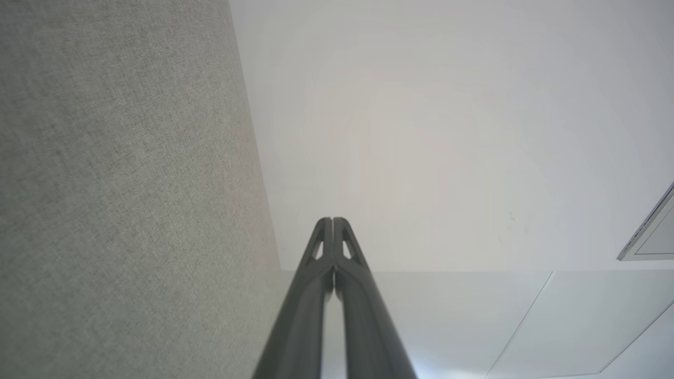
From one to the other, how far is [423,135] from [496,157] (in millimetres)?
173

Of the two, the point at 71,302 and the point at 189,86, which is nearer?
the point at 71,302

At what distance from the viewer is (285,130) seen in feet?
1.89

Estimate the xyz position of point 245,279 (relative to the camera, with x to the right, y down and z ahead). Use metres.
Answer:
(-0.121, 0.132, 0.341)

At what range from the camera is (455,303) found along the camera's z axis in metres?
0.85

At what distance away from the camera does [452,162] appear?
58.4cm

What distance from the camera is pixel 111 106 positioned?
5.78 inches

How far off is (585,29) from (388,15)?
354mm

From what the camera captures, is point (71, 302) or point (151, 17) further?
point (151, 17)

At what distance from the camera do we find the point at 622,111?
0.50 meters

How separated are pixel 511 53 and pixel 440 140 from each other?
202 mm

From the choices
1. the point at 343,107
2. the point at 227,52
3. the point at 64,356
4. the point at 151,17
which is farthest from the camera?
the point at 343,107

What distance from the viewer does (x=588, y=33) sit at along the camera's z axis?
0.44m

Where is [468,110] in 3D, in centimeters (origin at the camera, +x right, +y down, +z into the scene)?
(27.1, -14.4, 52.9)

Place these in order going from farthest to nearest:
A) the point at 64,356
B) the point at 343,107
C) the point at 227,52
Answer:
the point at 343,107 > the point at 227,52 > the point at 64,356

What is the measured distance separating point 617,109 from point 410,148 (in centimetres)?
42.4

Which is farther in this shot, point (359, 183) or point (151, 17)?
point (359, 183)

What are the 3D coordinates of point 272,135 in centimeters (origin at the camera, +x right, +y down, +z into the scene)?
(-14.5, -10.2, 58.4)

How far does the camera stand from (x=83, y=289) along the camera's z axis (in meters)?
0.13

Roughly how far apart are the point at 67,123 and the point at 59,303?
0.09m

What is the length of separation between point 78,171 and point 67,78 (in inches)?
1.84

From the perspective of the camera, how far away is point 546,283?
2.588 feet

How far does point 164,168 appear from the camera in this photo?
190mm
